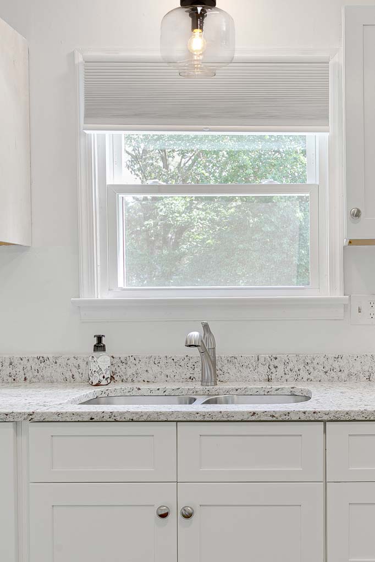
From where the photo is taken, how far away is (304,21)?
85.7 inches

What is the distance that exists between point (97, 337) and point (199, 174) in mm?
819

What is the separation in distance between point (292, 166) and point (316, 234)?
0.31 m

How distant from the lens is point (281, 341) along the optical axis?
2184 millimetres

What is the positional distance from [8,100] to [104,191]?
0.51 metres

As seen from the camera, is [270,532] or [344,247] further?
[344,247]

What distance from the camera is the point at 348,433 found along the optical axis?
1.62m

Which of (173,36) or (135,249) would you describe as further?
(135,249)

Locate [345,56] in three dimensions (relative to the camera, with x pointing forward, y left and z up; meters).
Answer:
(1.92, -0.58, 0.82)

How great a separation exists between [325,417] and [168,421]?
0.49m

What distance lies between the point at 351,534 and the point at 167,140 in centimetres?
165

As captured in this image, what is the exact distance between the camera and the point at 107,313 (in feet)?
7.14

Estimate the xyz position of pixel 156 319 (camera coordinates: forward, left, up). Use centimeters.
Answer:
(218, 13, -16)

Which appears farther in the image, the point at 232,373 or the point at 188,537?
the point at 232,373

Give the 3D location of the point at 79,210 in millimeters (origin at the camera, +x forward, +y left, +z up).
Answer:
(2174, 449, 294)

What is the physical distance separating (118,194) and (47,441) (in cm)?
108

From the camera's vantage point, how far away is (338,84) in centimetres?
217

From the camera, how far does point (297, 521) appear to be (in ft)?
5.32

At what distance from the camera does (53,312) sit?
86.9 inches

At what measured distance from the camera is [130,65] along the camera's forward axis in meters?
2.14

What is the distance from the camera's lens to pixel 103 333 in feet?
7.20
